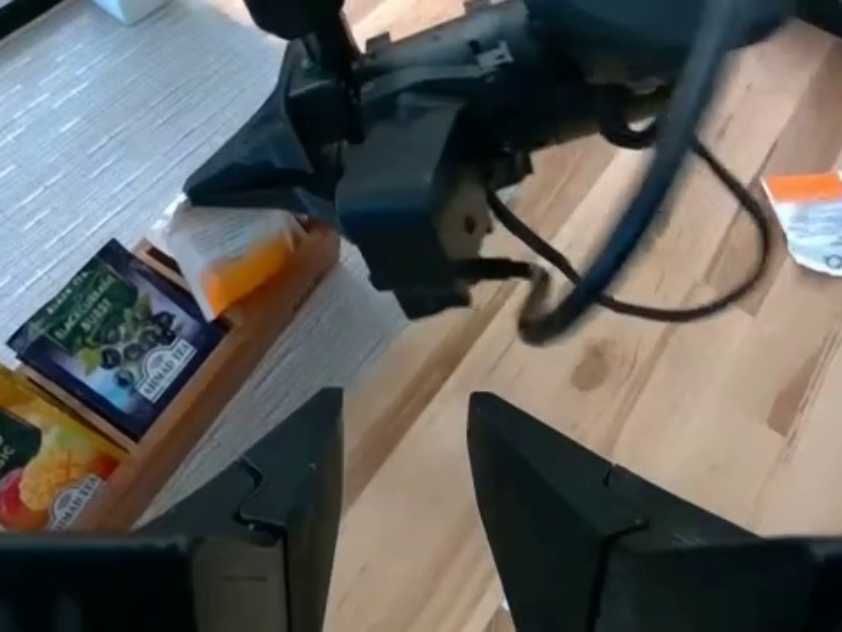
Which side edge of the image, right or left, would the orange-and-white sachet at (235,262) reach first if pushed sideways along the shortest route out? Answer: left
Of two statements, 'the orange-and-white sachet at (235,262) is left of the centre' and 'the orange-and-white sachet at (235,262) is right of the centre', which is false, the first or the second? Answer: the second
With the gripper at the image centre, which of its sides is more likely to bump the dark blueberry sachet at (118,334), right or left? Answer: left
